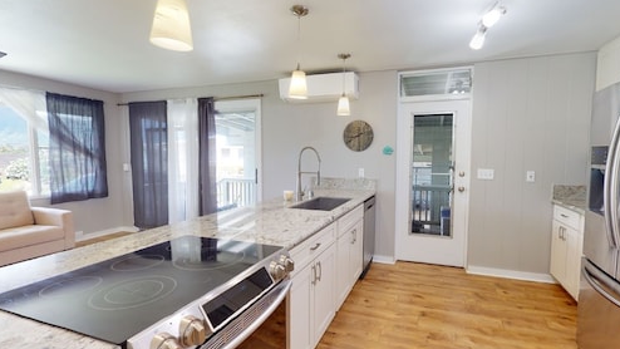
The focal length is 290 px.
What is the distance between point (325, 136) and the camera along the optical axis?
3909 mm

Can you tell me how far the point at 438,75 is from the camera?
11.3ft

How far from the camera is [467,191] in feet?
10.8

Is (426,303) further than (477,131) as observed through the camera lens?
No

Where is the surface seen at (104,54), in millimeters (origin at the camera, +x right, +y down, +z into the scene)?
(-2188, -1296, 3386)

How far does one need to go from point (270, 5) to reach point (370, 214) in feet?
7.66

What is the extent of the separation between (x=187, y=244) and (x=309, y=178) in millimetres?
2584

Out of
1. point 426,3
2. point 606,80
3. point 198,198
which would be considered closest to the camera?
point 426,3

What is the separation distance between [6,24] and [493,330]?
466 cm

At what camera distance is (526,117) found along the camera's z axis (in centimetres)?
297

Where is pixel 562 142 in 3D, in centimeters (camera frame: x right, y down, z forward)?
(266, -34, 285)

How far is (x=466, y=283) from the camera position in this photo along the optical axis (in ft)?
9.83

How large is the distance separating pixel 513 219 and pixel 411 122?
159 centimetres

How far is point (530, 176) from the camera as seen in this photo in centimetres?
299

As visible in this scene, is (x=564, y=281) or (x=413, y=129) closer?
(x=564, y=281)

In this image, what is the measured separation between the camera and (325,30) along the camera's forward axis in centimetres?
255

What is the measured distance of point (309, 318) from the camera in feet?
5.98

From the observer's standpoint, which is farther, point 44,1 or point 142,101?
point 142,101

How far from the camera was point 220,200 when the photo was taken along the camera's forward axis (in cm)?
485

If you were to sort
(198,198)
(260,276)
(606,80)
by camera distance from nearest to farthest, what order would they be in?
1. (260,276)
2. (606,80)
3. (198,198)

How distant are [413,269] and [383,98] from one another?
2.11 meters

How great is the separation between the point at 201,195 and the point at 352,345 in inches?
135

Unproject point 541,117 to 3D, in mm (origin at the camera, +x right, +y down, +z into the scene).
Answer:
(2478, -608, 2918)
